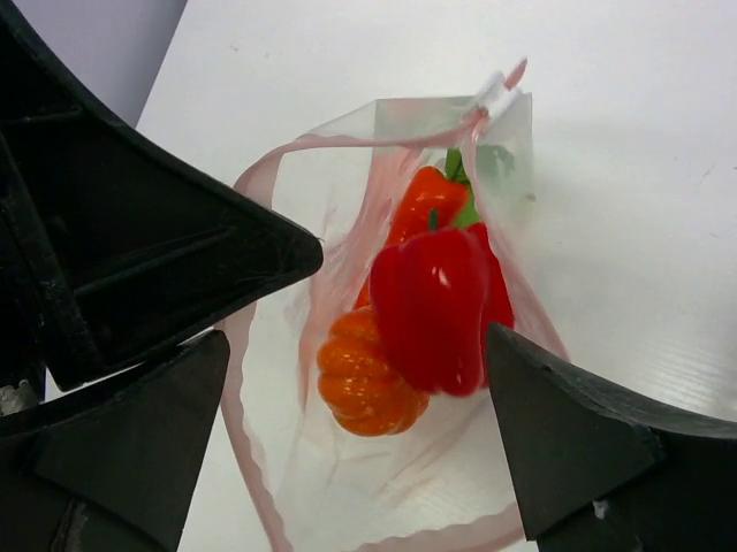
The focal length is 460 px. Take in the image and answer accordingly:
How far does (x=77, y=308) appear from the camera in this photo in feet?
0.345

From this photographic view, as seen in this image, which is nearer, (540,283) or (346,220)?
(540,283)

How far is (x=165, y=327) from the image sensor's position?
0.409ft

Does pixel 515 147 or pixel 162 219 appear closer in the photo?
pixel 162 219

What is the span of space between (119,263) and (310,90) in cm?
40.7

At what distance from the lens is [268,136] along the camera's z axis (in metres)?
0.485

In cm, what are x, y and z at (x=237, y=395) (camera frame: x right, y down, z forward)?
(-12.6, 11.0, 43.0)

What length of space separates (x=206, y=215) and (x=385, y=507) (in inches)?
11.69

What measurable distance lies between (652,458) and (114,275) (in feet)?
0.387

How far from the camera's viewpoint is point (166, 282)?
124 millimetres

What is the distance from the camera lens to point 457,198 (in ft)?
0.932

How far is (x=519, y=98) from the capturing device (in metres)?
0.372

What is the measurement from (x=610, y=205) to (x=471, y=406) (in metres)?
0.178

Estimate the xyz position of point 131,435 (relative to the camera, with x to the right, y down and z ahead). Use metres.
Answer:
(-0.048, 0.031, 0.090)

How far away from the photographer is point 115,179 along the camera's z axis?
0.112 metres

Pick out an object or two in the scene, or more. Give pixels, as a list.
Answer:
- red pepper (428, 306)

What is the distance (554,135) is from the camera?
35.4cm

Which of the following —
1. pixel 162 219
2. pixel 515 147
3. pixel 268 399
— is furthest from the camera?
pixel 268 399
